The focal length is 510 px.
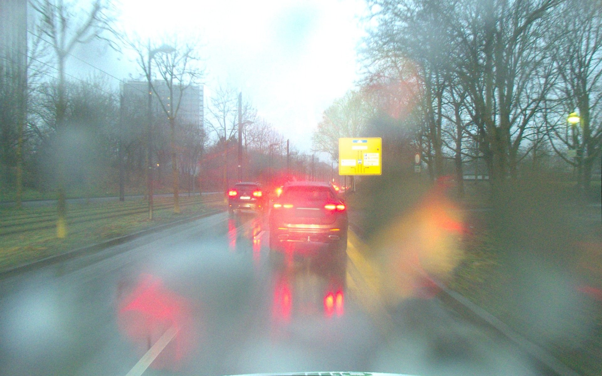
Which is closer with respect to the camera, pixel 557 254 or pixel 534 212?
pixel 557 254

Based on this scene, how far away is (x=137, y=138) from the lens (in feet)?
151

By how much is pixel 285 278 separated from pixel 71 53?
7345 millimetres

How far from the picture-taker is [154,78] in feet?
73.0

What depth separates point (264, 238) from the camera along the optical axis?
1095cm

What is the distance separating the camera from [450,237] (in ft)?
43.9

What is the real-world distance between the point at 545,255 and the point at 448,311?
431 cm

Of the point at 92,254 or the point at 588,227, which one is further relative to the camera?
the point at 588,227

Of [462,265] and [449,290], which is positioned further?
[462,265]

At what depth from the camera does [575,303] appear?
19.8 ft

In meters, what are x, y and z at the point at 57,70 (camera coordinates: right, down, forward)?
(-5.92, -2.60, 12.05)

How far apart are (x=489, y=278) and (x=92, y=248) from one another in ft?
27.3

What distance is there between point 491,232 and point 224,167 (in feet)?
77.5

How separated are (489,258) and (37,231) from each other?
13071mm

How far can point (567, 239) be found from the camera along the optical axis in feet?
39.2

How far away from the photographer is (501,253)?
997 cm

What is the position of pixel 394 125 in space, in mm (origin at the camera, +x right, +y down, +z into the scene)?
(7273, -4639, 41607)

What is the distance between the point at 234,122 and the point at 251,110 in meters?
1.45

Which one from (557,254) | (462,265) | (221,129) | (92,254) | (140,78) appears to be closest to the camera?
(462,265)

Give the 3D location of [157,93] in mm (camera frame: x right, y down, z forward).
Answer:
(-6505, -3832, 22231)

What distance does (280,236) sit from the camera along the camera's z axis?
10982 mm

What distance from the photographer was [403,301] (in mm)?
40812

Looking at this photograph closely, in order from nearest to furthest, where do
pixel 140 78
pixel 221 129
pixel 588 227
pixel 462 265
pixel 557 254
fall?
pixel 462 265, pixel 557 254, pixel 588 227, pixel 140 78, pixel 221 129
